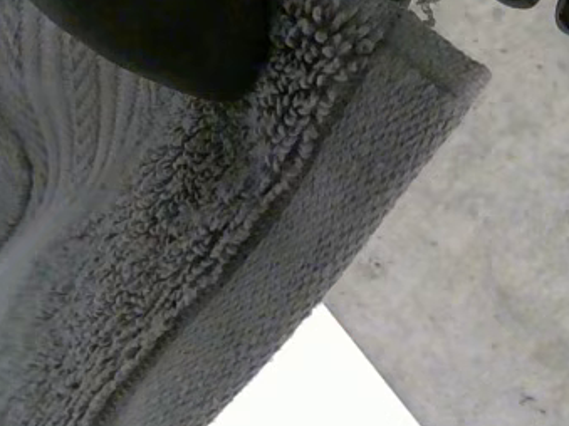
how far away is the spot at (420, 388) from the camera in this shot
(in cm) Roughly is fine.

70 centimetres

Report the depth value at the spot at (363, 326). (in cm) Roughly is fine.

73 centimetres

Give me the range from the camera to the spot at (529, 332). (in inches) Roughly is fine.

25 inches

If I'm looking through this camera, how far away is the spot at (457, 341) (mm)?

681 millimetres

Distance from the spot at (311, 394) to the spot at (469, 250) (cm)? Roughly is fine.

22 centimetres

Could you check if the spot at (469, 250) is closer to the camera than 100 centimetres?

Yes

